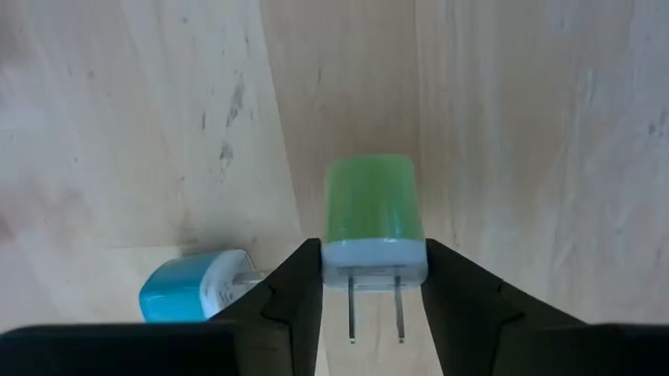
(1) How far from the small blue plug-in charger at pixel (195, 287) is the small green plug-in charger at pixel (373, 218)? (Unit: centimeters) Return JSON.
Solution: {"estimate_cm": 6.7}
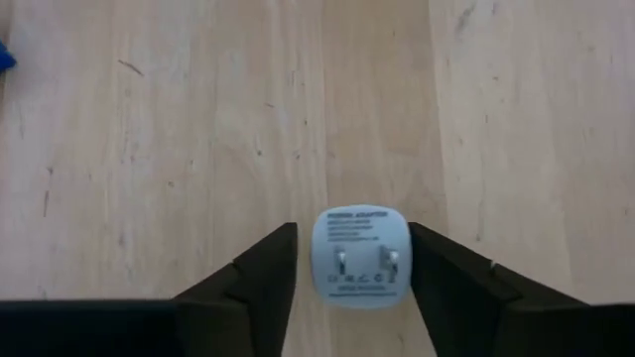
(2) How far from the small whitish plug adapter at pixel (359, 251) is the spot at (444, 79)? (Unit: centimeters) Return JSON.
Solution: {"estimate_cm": 8.4}
